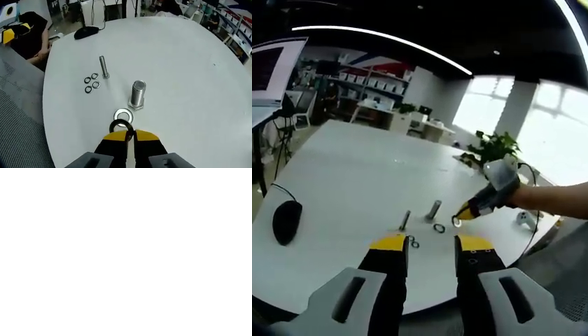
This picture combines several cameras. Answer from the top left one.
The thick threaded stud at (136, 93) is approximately 1.9 centimetres in width.
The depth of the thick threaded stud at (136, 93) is 14.2 centimetres.
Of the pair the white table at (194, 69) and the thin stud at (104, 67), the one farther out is the white table.
